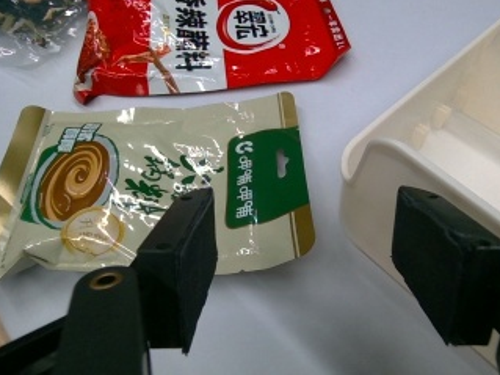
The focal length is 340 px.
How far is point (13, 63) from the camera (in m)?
0.271
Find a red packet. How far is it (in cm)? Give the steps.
Pixel: (168, 46)
Edge pixels: (82, 50), (347, 50)
Span in pixels = 347 - 82 = 265 px
Actual span ≈ 20.0 cm
Depth = focal length · actual span / span in pixels = 340 · 20.0 / 265 = 25.7 cm
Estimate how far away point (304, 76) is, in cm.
25.7
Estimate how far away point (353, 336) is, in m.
0.163
